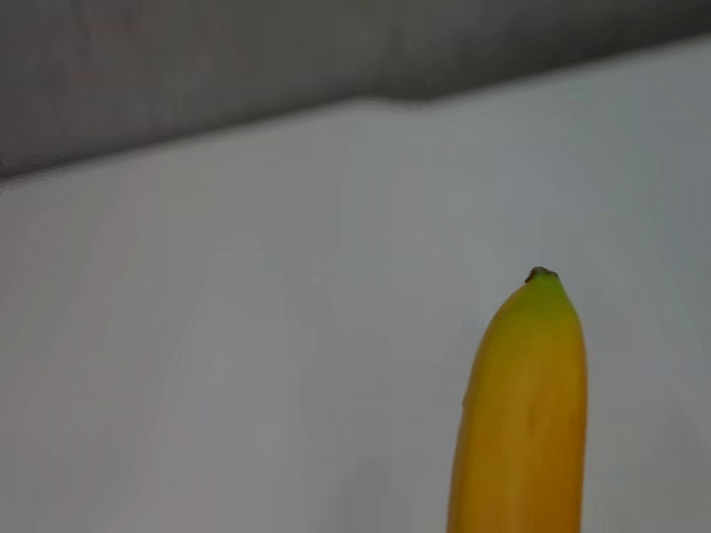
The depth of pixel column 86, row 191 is 51.1 centimetres.
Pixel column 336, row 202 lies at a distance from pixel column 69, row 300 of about 18.2 centimetres.
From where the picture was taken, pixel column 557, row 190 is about 42.4 centimetres away.
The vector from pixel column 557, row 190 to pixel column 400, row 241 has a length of 10.3 centimetres.
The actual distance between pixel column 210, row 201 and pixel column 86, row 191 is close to 10.5 centimetres.
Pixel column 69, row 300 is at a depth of 43.5 centimetres.
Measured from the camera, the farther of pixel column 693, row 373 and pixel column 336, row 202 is pixel column 336, row 202.
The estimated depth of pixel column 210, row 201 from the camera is 47.7 centimetres.
